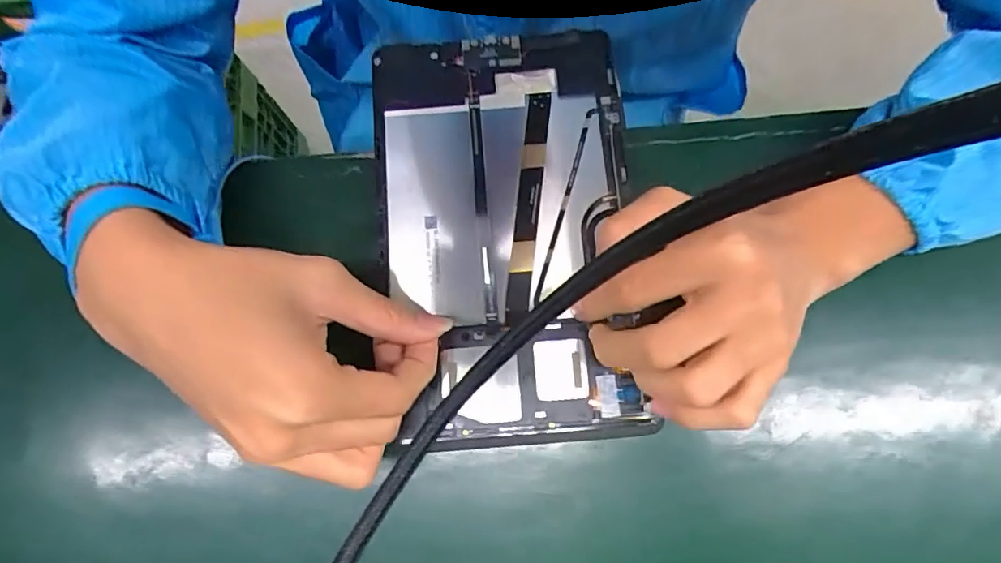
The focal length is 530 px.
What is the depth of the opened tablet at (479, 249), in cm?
31.3
